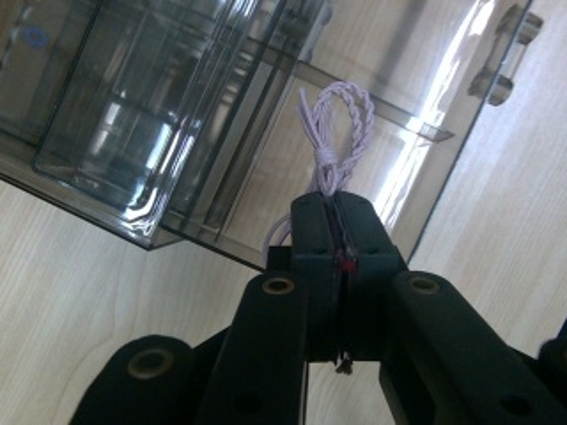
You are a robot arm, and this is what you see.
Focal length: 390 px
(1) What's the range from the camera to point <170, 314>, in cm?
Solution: Roughly 23.2 cm from the viewpoint.
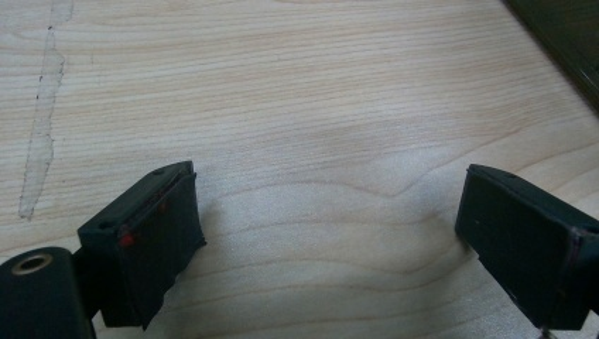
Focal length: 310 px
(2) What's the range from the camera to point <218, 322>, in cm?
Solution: Roughly 8.6 cm from the viewpoint.
